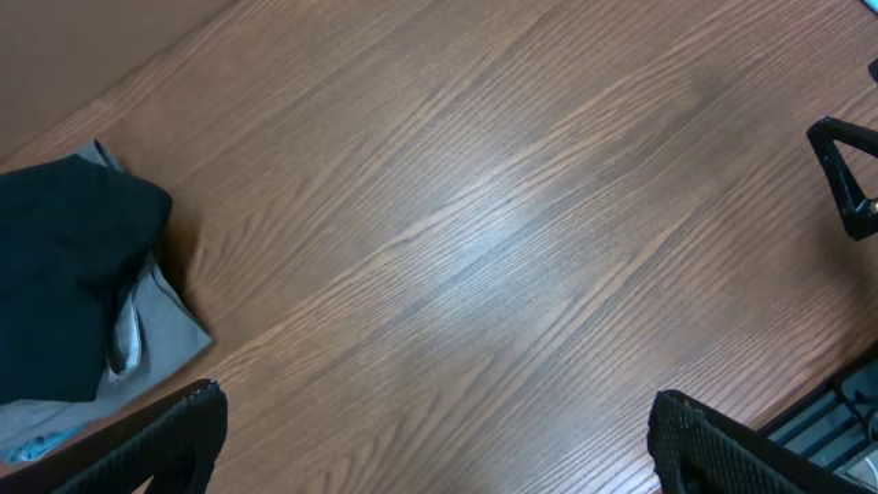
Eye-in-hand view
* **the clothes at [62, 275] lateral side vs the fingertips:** Left
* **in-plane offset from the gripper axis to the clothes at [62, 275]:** Left by 32 centimeters; down by 11 centimeters
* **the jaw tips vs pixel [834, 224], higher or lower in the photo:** Lower
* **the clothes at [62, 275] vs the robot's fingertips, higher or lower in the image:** Higher
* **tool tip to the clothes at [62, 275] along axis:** 25 centimeters
